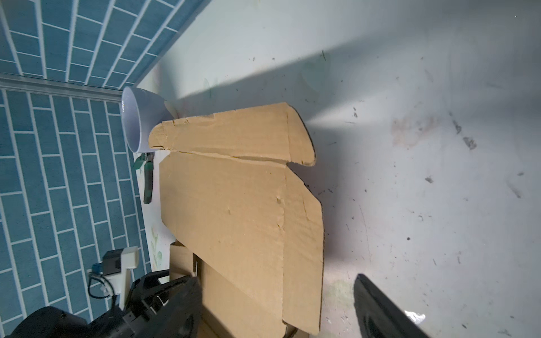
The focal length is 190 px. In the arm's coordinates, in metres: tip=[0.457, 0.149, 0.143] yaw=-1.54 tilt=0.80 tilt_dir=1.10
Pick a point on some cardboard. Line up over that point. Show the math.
Cardboard: at (241, 210)
Going straight down, the gripper lands at: (358, 220)
Error right in the image ≈ -0.110 m
Error up in the image ≈ 0.001 m
Image right, in the arm's axes = (cos(yaw), sin(yaw)) = (cos(-1.54), sin(-1.54)) = (0.031, -1.000)
Image up, in the arm's axes = (-sin(yaw), cos(yaw)) = (1.000, 0.031)
Move = error right * image right + error up * image up = -0.110 * (0.031, -1.000) + 0.001 * (1.000, 0.031) = (-0.002, 0.110) m
Target = tip + move = (0.457, 0.149) + (-0.002, 0.110) = (0.455, 0.259) m
Distance to move = sqrt((-0.002)^2 + 0.110^2) = 0.110 m
Lined up already (within 0.02 m)? 0.110 >= 0.02, so no
